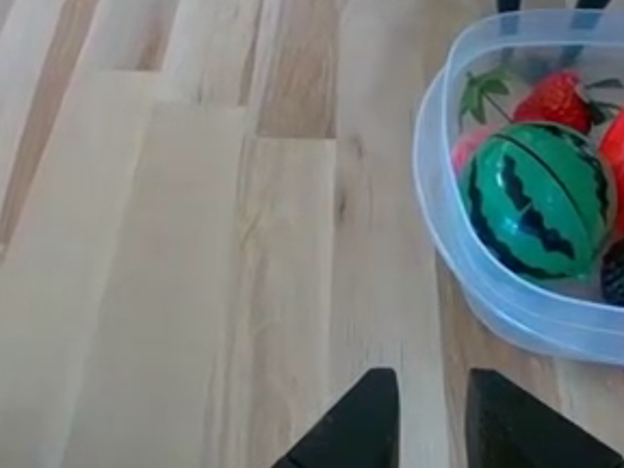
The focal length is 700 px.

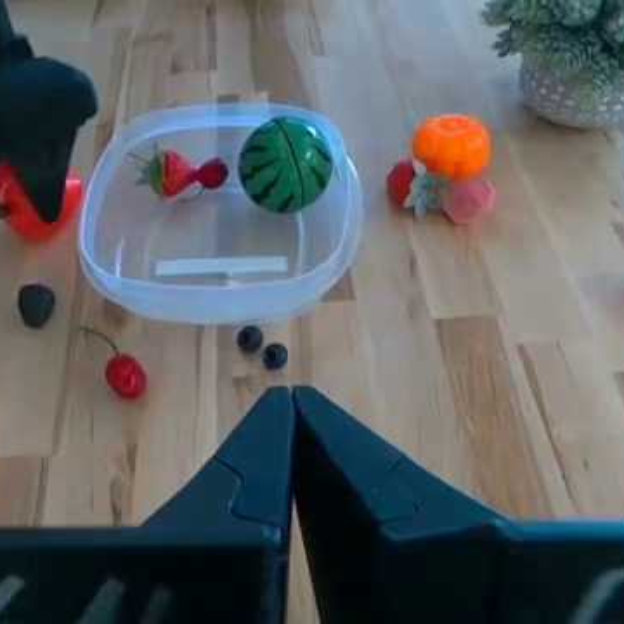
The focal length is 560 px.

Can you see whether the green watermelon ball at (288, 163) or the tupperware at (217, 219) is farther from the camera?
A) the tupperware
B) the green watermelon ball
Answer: A
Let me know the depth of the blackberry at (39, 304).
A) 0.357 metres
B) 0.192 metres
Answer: A
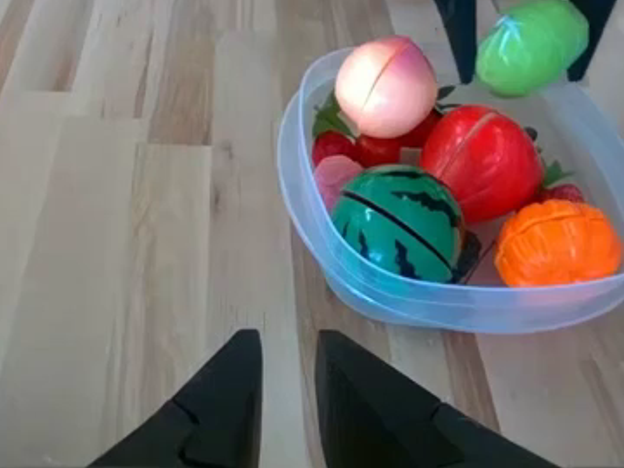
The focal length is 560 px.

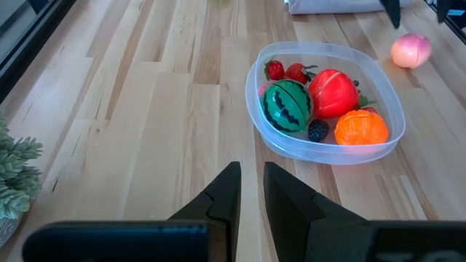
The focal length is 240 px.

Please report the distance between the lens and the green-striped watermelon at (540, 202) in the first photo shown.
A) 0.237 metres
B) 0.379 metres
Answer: A
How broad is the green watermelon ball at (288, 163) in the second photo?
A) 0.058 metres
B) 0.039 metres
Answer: A
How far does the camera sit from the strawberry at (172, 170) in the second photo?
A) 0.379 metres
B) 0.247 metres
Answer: A
